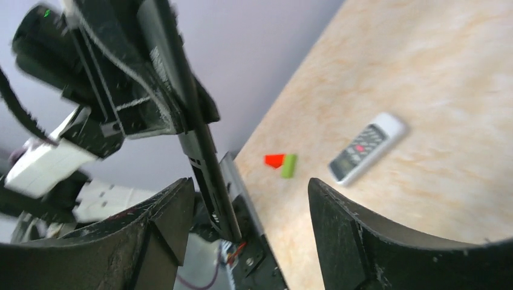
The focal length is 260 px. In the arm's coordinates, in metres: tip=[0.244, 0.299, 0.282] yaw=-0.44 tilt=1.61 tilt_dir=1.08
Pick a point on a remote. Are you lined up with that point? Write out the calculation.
Remote: pixel (383, 132)
Spot straight below the gripper: (441, 279)
Error right in the image ≈ 0.019 m, after correcting for the viewing angle (in raw pixels, the point is left of the landing spot)
Error up in the image ≈ 0.199 m
Image right, in the arm's axes = (cos(yaw), sin(yaw)) = (cos(-0.44), sin(-0.44)) = (0.905, -0.426)
Image up, in the arm's axes = (-sin(yaw), cos(yaw)) = (0.426, 0.905)
Move = error right · image right + error up · image up = 0.019 · (0.905, -0.426) + 0.199 · (0.426, 0.905) = (0.102, 0.172) m
Target = tip + move = (0.244, 0.299) + (0.102, 0.172) = (0.346, 0.471) m
Length of the move = √(0.102² + 0.172²) = 0.200 m
Lined up (within 0.02 m)? 0.200 ≥ 0.02, so no
